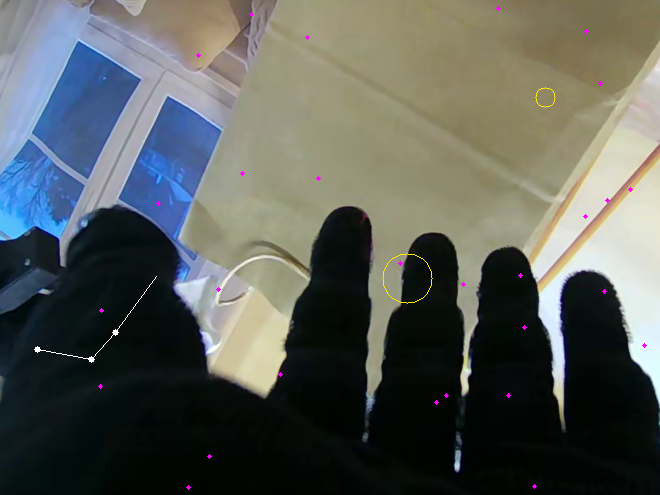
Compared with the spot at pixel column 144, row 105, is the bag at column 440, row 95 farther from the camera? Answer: No
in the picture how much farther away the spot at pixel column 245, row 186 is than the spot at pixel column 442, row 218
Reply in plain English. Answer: The spot at pixel column 245, row 186 is farther by 0.070m.
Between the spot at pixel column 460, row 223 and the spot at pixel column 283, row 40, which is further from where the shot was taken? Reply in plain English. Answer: The spot at pixel column 283, row 40 is further away.
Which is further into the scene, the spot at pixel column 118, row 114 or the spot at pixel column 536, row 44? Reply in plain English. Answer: That's the spot at pixel column 118, row 114.
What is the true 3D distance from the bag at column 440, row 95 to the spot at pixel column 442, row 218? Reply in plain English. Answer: Around 0.066m, point to point.
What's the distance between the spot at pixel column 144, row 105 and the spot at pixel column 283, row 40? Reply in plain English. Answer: It comes to 0.723m.
